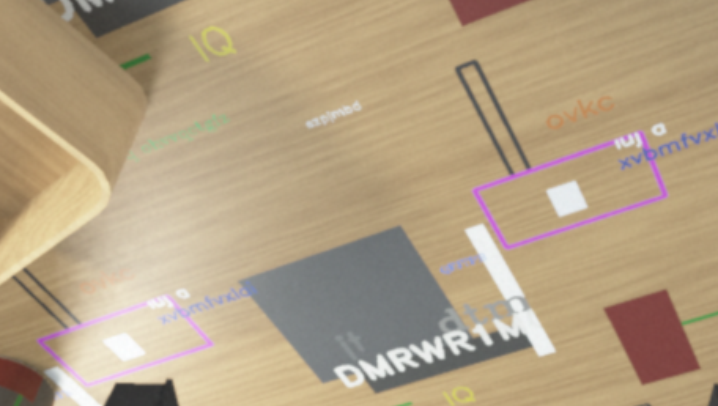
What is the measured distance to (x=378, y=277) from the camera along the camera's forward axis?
0.550m

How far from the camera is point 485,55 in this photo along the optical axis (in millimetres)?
451

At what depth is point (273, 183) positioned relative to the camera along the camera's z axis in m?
0.511

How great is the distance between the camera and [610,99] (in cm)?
46.1

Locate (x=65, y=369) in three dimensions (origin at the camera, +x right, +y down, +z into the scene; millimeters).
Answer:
(-179, 102, 619)

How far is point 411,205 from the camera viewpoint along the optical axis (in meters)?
0.514

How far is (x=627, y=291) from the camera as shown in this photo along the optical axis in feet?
1.785

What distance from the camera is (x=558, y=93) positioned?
18.14 inches

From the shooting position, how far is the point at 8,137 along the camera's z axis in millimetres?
500

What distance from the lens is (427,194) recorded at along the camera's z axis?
508 millimetres

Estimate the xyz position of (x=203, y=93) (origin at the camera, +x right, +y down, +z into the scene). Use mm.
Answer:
(-74, -53, 478)
